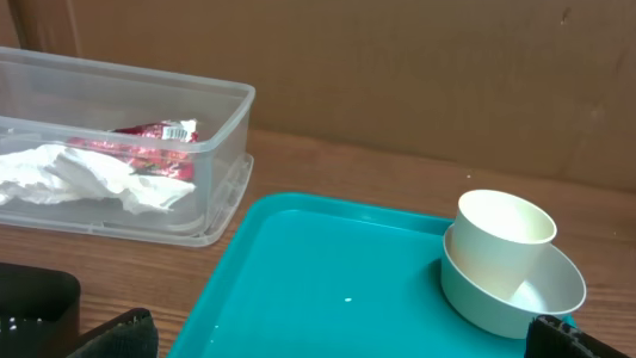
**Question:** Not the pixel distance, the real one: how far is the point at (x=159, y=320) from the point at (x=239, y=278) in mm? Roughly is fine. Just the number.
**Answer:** 69

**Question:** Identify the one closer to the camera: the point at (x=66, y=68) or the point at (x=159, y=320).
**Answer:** point at (x=159, y=320)

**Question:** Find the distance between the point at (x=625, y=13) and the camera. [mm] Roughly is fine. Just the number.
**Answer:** 479

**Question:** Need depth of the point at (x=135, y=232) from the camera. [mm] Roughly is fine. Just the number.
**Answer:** 363

